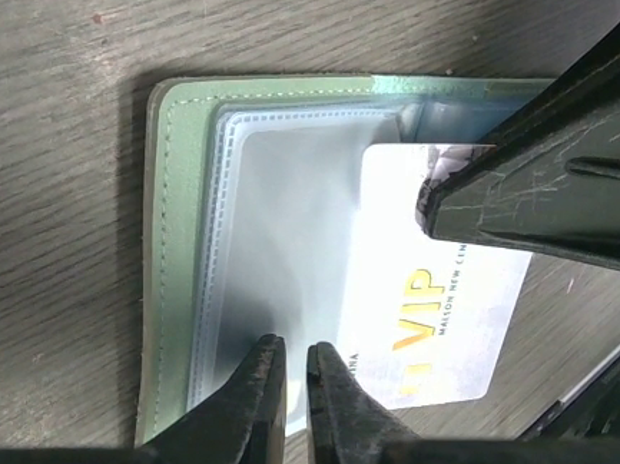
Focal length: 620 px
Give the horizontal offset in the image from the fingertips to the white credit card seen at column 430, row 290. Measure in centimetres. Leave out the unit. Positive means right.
4.0
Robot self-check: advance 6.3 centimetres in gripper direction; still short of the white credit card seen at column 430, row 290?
no
